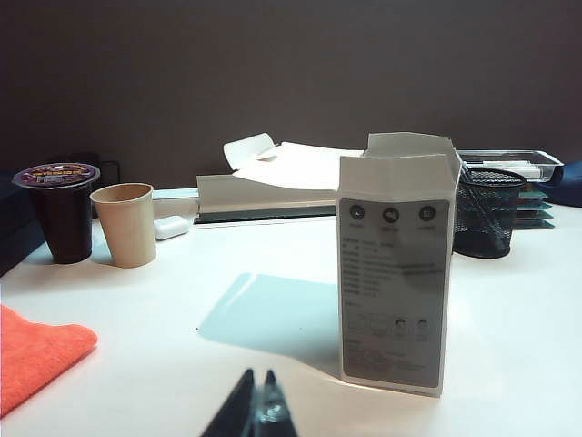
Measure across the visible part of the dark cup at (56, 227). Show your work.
Physical size ≈ 12.9 cm
Endpoints: (56, 164), (56, 262)
Size in the image = 262 − 164 = 98 px
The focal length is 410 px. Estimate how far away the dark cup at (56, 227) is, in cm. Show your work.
Depth = focal length × physical size ÷ size in the image = 410 × 12.9 ÷ 98 = 54.0 cm
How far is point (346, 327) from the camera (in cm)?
32.0
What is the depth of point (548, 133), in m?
0.802
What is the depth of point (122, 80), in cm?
68.6
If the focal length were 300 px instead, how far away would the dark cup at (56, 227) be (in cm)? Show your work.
Depth = focal length × physical size ÷ size in the image = 300 × 12.9 ÷ 98 = 39.5 cm
